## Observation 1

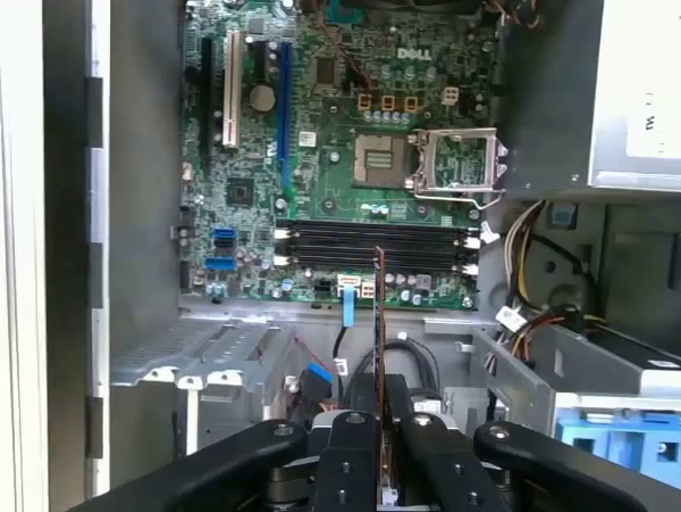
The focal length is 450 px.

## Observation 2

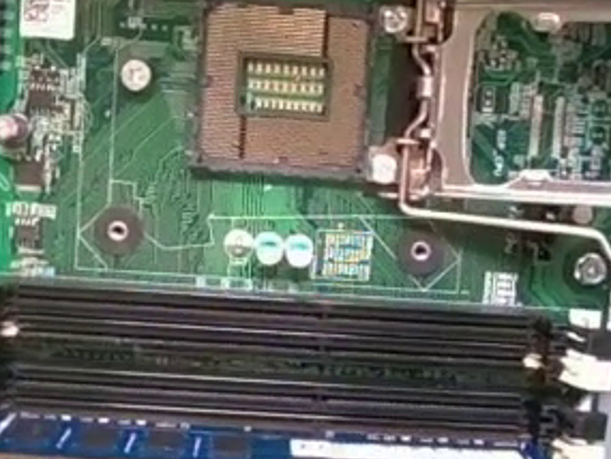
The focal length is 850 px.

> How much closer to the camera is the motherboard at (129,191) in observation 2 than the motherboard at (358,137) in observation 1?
15.2 centimetres
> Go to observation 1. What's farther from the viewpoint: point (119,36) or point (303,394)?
point (303,394)
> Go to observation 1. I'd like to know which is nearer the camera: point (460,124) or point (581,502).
point (581,502)
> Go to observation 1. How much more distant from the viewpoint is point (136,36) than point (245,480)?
18.6 centimetres
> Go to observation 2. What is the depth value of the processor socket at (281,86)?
20.5 centimetres
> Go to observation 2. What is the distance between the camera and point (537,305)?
21.5 centimetres
